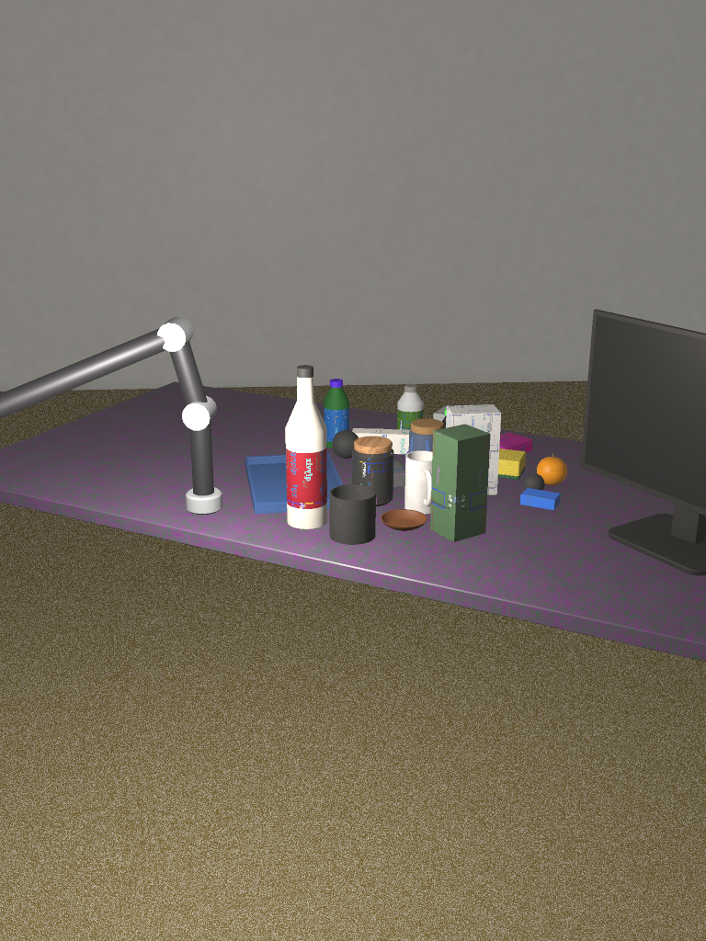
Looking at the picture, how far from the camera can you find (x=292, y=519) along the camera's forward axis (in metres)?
1.948

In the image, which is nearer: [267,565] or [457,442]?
[457,442]

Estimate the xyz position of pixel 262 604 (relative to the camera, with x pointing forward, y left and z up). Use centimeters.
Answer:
(320.2, 27.8, -41.1)

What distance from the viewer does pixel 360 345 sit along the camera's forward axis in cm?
553.8

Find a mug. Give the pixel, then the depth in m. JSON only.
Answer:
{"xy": [352, 514], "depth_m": 1.856}

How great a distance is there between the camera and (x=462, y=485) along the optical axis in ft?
6.097

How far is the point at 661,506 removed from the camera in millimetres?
2052

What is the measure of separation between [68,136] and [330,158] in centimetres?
128.3

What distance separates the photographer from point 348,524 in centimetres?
186.3

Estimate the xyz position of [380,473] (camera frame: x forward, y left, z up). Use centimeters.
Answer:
(202.2, -5.3, -0.6)

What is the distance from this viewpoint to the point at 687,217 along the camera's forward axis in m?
5.435

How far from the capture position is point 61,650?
2.936 meters

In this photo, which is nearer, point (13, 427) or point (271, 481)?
point (271, 481)

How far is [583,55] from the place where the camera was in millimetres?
5126

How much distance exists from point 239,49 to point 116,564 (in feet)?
9.205

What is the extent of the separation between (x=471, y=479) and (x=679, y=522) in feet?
1.263

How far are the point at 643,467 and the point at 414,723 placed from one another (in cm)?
101.0

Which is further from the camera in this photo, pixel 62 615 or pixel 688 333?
pixel 62 615
